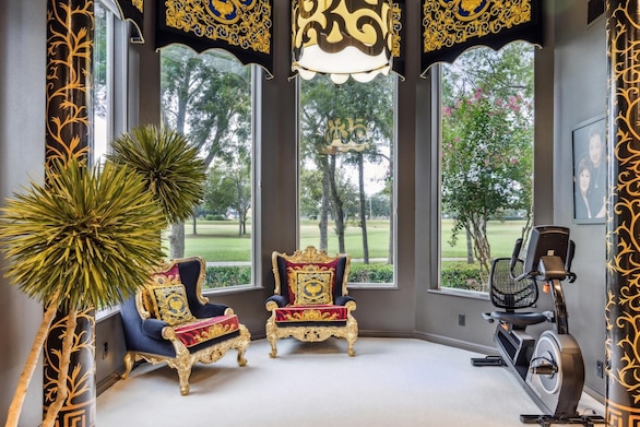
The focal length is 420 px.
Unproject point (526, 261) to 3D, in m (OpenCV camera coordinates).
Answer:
(1.55, 0.36, 3.10)

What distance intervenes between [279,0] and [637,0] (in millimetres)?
3714

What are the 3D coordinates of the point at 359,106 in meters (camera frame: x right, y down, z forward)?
(0.49, -1.31, 5.10)

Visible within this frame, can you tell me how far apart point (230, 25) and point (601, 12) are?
3480mm

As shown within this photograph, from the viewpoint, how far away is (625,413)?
8.06ft

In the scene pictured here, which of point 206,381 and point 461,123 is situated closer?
point 206,381

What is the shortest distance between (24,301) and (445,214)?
12.8 ft

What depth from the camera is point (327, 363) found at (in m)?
4.07

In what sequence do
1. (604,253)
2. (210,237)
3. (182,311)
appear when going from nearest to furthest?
(604,253), (182,311), (210,237)

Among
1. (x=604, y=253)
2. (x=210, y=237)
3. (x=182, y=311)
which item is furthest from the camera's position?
(x=210, y=237)

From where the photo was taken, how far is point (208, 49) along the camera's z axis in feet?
14.6

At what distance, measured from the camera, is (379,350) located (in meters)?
4.47

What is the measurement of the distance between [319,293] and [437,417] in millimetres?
1961

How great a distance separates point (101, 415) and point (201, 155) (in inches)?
106

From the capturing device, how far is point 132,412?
310 centimetres

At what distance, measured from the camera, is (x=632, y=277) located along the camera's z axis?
245cm

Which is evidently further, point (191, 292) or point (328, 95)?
point (328, 95)

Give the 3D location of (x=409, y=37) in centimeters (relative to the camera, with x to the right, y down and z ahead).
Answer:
(105, -207, 490)

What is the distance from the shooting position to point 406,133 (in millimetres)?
4975

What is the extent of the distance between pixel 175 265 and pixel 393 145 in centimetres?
281

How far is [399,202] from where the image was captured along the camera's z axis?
16.4 ft

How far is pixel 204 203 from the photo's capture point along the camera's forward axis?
4785mm
